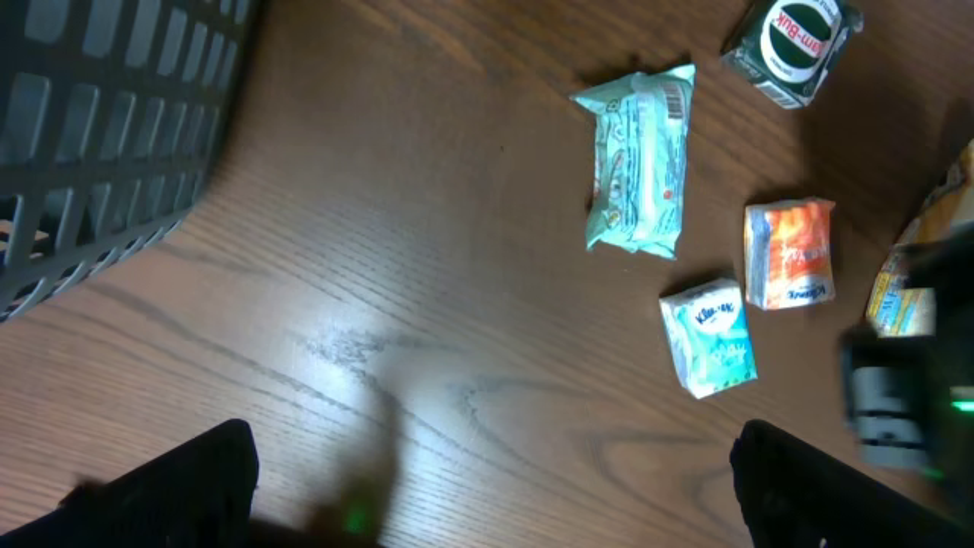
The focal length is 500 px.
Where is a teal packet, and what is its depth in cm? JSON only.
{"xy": [636, 105], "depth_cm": 30.1}
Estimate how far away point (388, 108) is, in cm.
32.3
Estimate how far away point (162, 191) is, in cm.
24.0
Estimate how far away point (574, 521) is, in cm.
40.4
